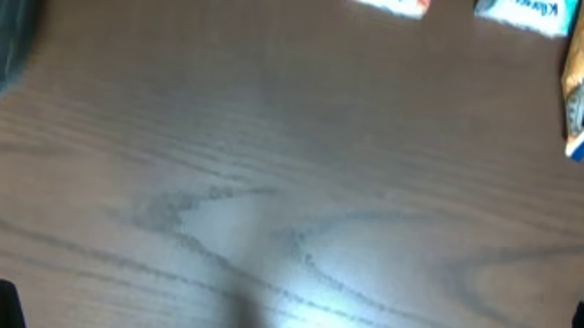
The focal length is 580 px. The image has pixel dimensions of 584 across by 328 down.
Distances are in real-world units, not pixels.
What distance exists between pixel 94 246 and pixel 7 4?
0.173 metres

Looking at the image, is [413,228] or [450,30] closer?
[450,30]

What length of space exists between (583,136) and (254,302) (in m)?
0.239

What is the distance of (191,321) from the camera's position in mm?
413

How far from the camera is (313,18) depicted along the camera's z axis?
364 millimetres

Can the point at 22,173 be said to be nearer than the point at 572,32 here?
No

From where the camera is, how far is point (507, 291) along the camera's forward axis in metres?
0.397

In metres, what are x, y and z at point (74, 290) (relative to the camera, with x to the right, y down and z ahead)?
(-0.153, 0.088, 0.413)

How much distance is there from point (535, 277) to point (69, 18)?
357 millimetres

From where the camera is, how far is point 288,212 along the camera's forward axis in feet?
1.288

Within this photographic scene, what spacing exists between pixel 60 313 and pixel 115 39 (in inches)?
7.82

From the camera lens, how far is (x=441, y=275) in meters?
0.397

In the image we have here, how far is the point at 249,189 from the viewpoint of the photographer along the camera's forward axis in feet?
1.281

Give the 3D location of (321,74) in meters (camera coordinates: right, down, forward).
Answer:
(0.019, -0.059, 0.371)

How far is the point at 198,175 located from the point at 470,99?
0.612ft

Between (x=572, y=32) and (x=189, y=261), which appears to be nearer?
(x=572, y=32)

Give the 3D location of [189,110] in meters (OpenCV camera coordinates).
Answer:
(-0.068, -0.036, 0.381)

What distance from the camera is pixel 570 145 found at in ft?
1.159

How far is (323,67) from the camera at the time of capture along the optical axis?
14.58 inches

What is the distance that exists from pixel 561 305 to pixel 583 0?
20.4 cm

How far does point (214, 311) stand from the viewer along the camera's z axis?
41.1 cm
